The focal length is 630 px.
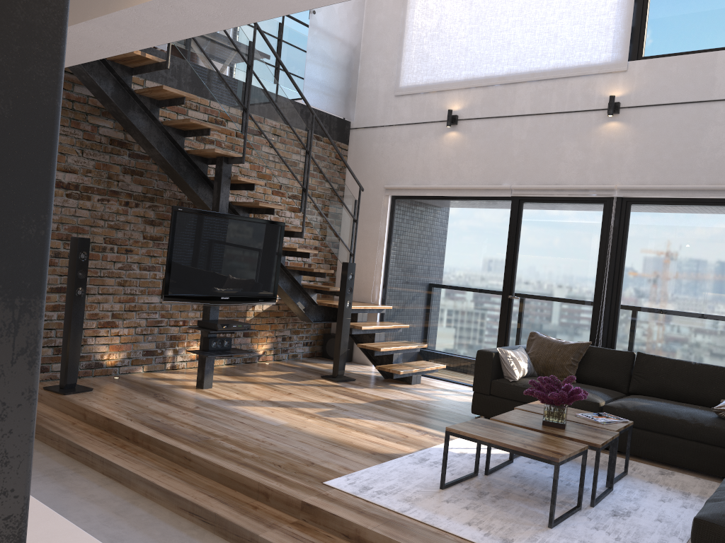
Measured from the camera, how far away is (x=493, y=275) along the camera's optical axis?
6631mm

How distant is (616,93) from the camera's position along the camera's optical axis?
5853 mm

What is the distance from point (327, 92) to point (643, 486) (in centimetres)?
537

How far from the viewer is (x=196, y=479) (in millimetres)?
3563

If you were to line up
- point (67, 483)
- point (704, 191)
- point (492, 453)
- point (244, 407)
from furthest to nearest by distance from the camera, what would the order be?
1. point (704, 191)
2. point (244, 407)
3. point (492, 453)
4. point (67, 483)

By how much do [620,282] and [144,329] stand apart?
4439mm

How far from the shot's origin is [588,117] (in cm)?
601

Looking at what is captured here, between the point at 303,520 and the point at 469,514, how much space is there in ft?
2.73

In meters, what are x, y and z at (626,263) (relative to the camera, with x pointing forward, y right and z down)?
(5.82, 2.45, -0.17)

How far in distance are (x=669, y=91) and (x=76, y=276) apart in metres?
5.25

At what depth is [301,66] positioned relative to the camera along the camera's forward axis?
720 centimetres

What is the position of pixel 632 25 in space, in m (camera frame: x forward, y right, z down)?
(5.81, 2.50, -2.37)

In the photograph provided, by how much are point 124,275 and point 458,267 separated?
3426 mm

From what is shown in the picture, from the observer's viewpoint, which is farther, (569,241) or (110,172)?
(569,241)

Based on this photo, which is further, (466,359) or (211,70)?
(466,359)

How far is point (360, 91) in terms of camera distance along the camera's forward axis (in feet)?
25.4

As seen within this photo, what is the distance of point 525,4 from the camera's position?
6.43 metres

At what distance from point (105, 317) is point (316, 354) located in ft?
9.38

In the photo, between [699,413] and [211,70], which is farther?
[211,70]

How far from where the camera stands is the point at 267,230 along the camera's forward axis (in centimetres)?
560

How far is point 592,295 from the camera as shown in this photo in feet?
19.7

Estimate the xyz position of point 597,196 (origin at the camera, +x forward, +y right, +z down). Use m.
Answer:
(5.95, 2.23, -0.80)

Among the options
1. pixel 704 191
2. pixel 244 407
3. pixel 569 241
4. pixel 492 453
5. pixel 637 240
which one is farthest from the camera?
pixel 569 241
